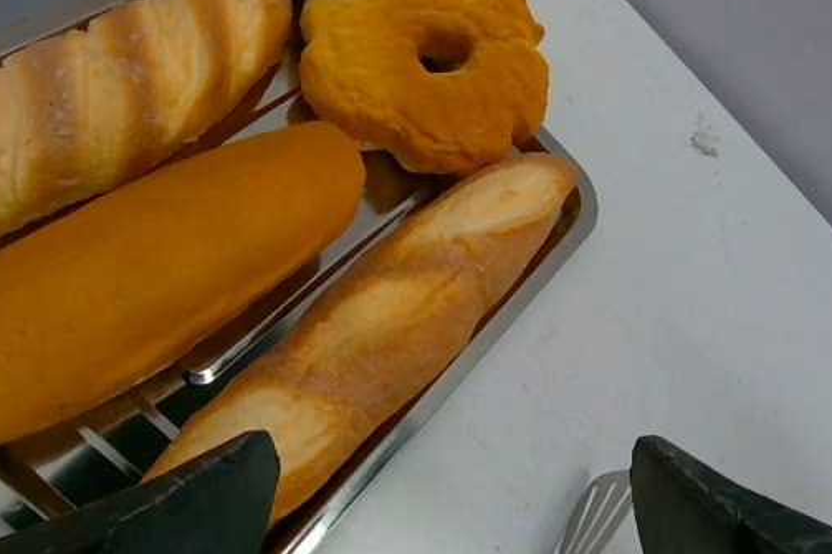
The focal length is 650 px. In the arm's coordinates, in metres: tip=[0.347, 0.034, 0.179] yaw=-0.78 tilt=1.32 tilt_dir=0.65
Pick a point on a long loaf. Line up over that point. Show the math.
Long loaf: pixel (384, 329)
Spot straight below the gripper: (288, 542)
Error right in the picture ≈ 0.021 m
Error up in the picture ≈ 0.085 m
Picture right, in the arm's axes = (cos(yaw), sin(yaw)) = (cos(-0.78), sin(-0.78)) = (0.711, -0.703)
Picture up, in the arm's axes = (-sin(yaw), cos(yaw)) = (0.703, 0.711)
Move = error right × picture right + error up × picture up = 0.021 × (0.711, -0.703) + 0.085 × (0.703, 0.711) = (0.075, 0.046) m
New position = tip + move = (0.347, 0.034) + (0.075, 0.046) = (0.422, 0.080) m
Distance to move = √(0.075² + 0.046²) = 0.088 m
Lined up already (within 0.02 m)? 0.088 ≥ 0.02, so no
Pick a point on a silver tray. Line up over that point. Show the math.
Silver tray: pixel (25, 482)
Spot straight below the gripper: (288, 542)
Error right in the picture ≈ -0.102 m
Error up in the picture ≈ 0.016 m
Picture right, in the arm's axes = (cos(yaw), sin(yaw)) = (cos(-0.78), sin(-0.78)) = (0.711, -0.703)
Picture up, in the arm's axes = (-sin(yaw), cos(yaw)) = (0.703, 0.711)
Move = error right × picture right + error up × picture up = -0.102 × (0.711, -0.703) + 0.016 × (0.703, 0.711) = (-0.061, 0.083) m
New position = tip + move = (0.347, 0.034) + (-0.061, 0.083) = (0.286, 0.117) m
Distance to move = √((-0.061)² + 0.083²) = 0.103 m
Lined up already (within 0.02 m)? 0.103 ≥ 0.02, so no
